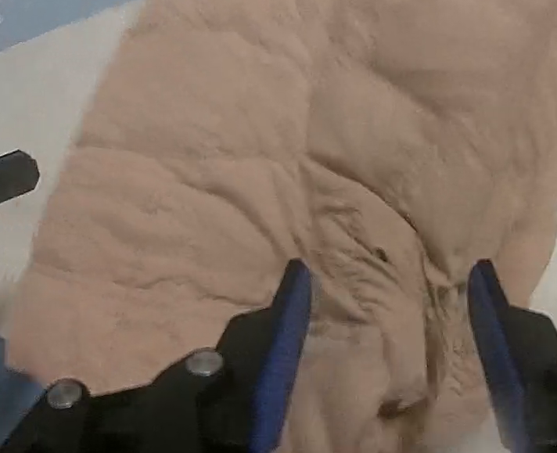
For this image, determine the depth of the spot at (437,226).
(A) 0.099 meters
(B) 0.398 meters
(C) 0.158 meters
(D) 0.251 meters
C
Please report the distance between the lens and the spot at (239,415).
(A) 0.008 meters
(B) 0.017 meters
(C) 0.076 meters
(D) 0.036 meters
C
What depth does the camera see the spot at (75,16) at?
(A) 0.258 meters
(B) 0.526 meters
B
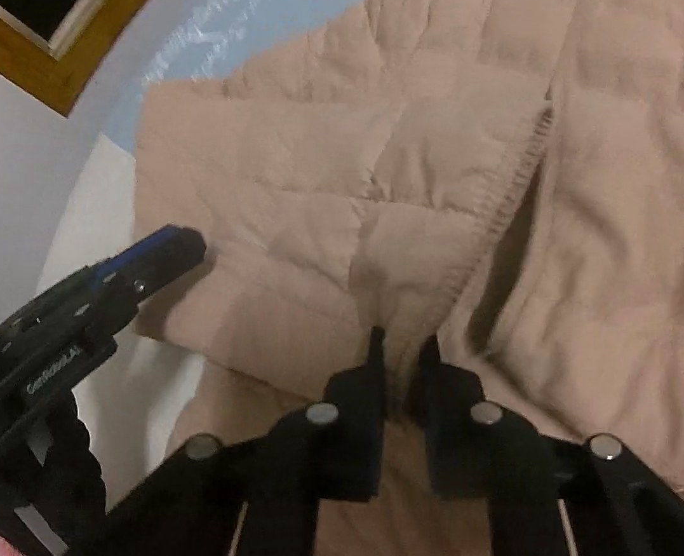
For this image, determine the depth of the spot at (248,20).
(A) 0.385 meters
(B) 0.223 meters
A
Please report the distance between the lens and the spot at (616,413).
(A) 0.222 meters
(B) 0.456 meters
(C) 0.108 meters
C
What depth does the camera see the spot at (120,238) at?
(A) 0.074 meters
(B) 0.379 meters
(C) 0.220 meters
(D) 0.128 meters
B
